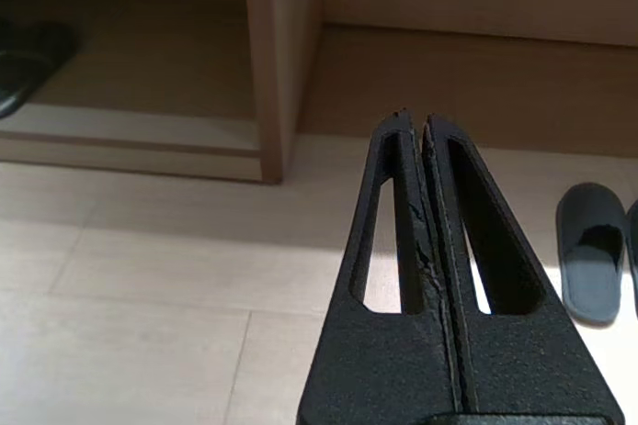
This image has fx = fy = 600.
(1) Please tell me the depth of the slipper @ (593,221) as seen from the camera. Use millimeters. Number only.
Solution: 913
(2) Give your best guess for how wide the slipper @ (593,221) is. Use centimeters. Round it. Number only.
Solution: 9
